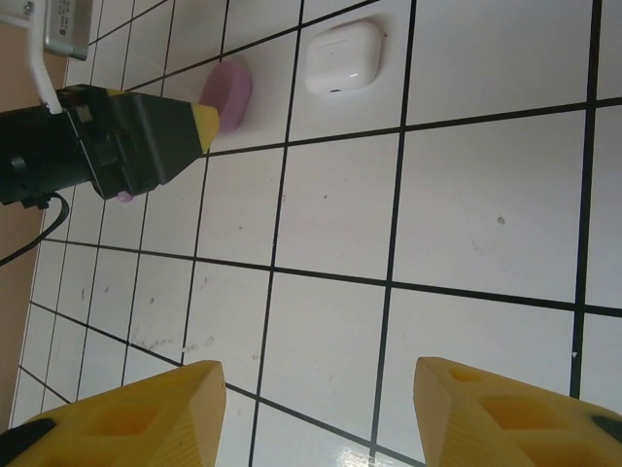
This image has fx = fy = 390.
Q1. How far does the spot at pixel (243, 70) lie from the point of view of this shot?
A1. Approximately 334 mm

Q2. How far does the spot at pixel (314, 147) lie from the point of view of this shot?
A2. Approximately 291 mm

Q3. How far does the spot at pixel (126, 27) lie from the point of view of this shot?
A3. Approximately 509 mm

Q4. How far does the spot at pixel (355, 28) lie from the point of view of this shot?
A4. Approximately 260 mm

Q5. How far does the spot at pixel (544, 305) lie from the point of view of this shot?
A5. Approximately 190 mm

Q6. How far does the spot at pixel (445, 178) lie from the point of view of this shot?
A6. Approximately 228 mm

